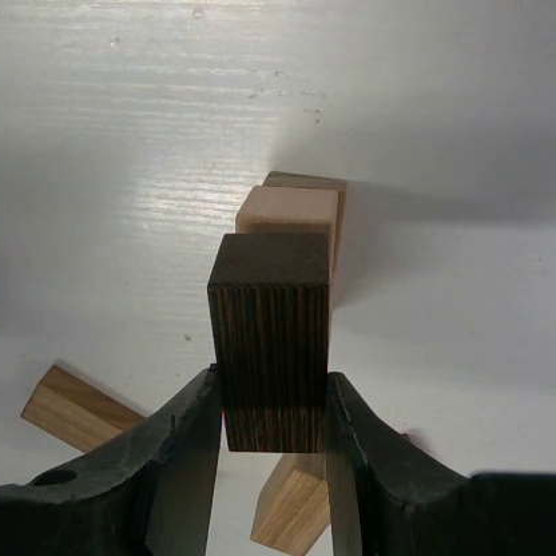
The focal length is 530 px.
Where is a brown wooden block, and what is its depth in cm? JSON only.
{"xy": [70, 408], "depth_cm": 25.3}
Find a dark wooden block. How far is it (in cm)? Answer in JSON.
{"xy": [269, 286], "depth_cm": 12.7}
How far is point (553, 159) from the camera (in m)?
0.181
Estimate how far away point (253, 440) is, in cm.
15.6
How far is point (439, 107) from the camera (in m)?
0.177
